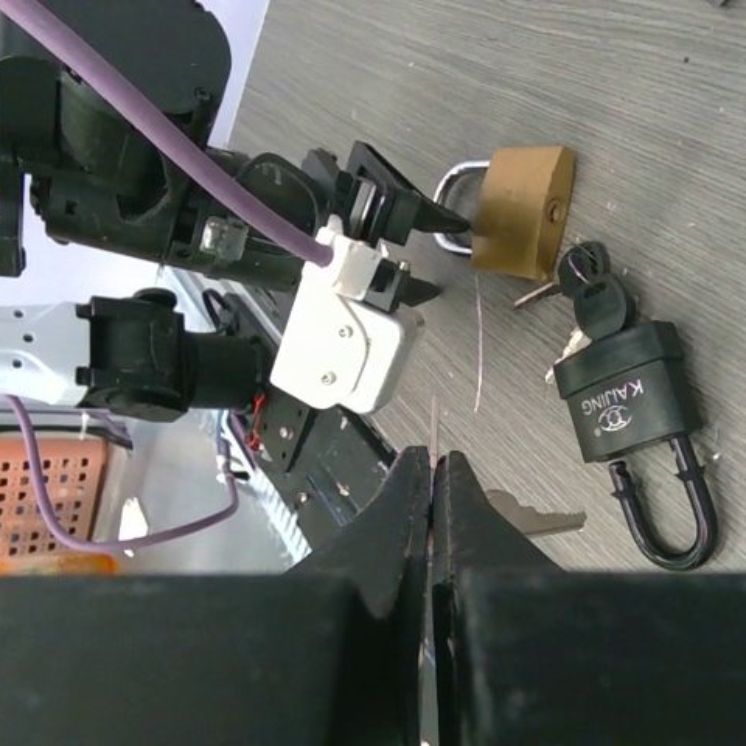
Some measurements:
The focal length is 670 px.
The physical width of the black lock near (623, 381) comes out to 2 inches.
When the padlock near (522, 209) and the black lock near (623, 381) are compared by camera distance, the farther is the padlock.
